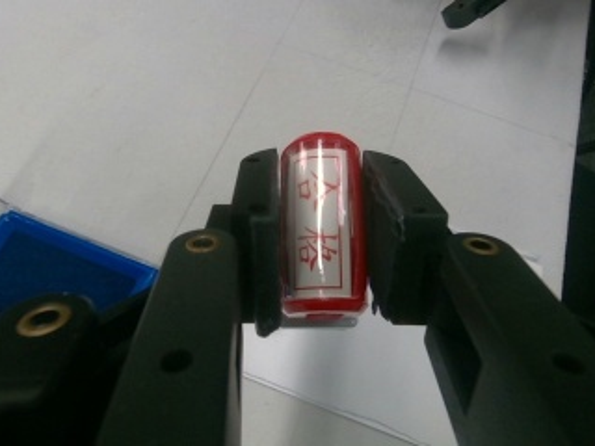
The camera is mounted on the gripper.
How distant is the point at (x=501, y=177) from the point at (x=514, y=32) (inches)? Approximately 5.0 inches.
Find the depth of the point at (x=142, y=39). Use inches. Approximately 10.2 inches.
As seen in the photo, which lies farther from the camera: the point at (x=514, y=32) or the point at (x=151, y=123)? The point at (x=514, y=32).
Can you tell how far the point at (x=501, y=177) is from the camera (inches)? Approximately 9.3 inches.
